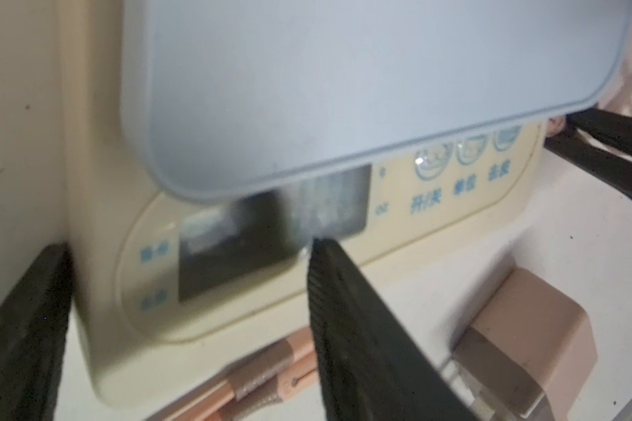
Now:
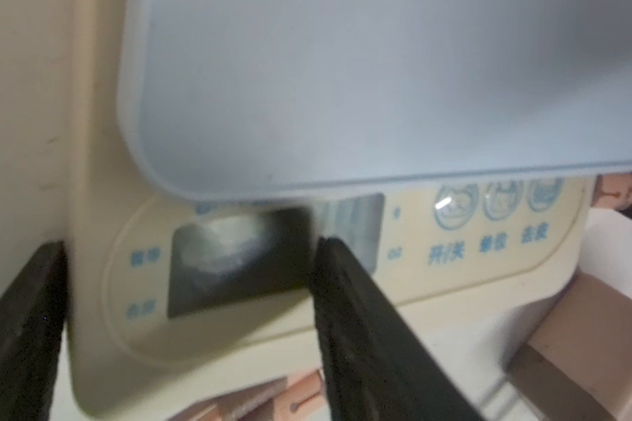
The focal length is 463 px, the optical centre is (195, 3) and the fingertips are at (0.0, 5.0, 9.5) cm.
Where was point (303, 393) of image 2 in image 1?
[302, 369]
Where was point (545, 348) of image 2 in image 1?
[486, 331]
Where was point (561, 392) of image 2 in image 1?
[499, 368]
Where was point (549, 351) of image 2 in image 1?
[490, 334]
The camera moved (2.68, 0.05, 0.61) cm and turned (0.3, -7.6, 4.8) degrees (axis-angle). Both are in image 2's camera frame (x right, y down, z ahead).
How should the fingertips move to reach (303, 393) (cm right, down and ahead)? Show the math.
Match in image 1: (302, 369)
Lens distortion: small
Without the rotation = (302, 369) rotated by (-0.3, 7.6, -4.8) degrees = (402, 376)
Parallax in x = 402 - 303 = 99 px
Pixels from centre = 402 - 195 = 207 px
Depth = (focal length * move right - pixels from centre * move ahead) / parallax = (463 * 2.68 - 207 * 0.61) / 99 = (1240.84 - 126.27) / 99 = 1114.57 / 99 = 11.3 cm
Right of the camera ~ 2.6 cm
Down from the camera ~ 9.0 cm
Offset = (right, down, depth) - fingertips = (2.6, 9.0, 11.3) - (0.0, 5.0, 9.5) = (2.6, 4.0, 1.8) cm
If I closed now, would that point be between the fingertips? no
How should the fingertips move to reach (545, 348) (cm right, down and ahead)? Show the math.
Match in image 1: (486, 331)
Lens distortion: small
Without the rotation = (486, 331) rotated by (-0.3, 7.6, -4.8) degrees = (612, 339)
Parallax in x = 612 - 545 = 67 px
Pixels from centre = 612 - 195 = 417 px
Depth = (focal length * move right - pixels from centre * move ahead) / parallax = (463 * 2.68 - 417 * 0.61) / 67 = (1240.84 - 254.37) / 67 = 986.47 / 67 = 14.7 cm
Right of the camera ~ 11.2 cm
Down from the camera ~ 10.3 cm
Offset = (right, down, depth) - fingertips = (11.2, 10.3, 14.7) - (0.0, 5.0, 9.5) = (11.2, 5.3, 5.2) cm
If I closed now, would that point be between the fingertips? no
